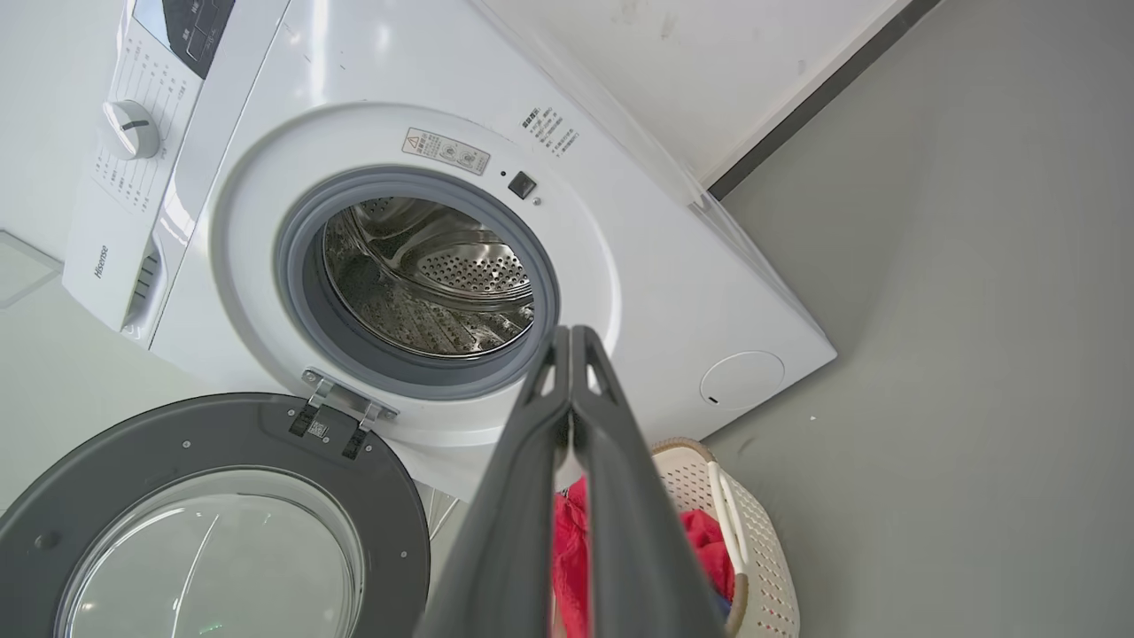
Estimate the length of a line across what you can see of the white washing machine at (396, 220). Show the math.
True size ≈ 84.1 cm
Endpoints: (109, 89), (775, 393)
Apparent size = √((775 − 109)² + (393 − 89)²) = 732 px
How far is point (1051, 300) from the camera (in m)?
0.442
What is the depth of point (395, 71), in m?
0.376
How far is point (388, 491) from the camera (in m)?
0.615
